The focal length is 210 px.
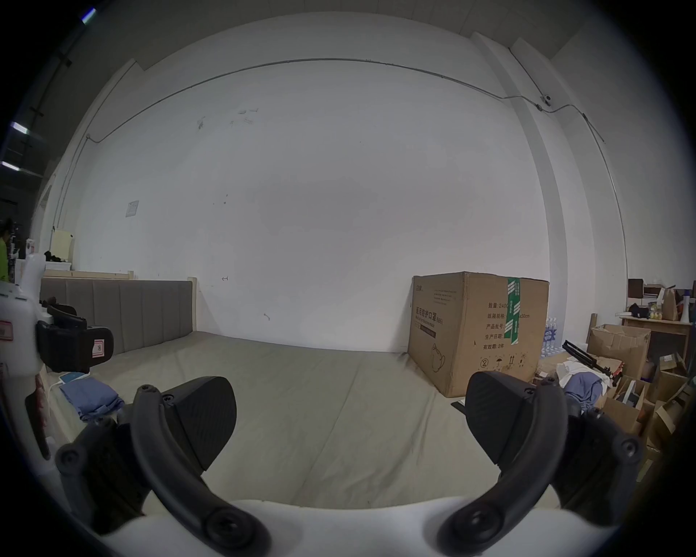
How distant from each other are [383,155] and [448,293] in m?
1.092

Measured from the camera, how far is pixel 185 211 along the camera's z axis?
1256mm

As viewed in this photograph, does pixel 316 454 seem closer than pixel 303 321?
Yes

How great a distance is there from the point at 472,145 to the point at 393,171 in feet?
2.804

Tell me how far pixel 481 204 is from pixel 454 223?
0.341 metres

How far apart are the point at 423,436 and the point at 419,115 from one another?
81.24 inches

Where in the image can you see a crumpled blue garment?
(91,395)

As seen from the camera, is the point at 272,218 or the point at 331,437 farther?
the point at 272,218

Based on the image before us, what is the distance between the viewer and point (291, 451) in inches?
14.46

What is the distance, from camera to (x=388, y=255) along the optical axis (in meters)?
1.287

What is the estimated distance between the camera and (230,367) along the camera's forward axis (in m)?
0.775

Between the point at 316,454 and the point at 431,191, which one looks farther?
the point at 431,191

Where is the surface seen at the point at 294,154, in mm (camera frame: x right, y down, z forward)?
(-387, -902, 1290)

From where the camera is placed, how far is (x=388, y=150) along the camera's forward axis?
130.7cm

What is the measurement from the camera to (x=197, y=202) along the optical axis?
1.260 m

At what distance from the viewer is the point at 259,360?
909 mm

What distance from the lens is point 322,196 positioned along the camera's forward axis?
4.221ft

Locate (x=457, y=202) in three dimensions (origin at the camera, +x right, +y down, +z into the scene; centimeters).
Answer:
(80.3, -55.9, 131.1)
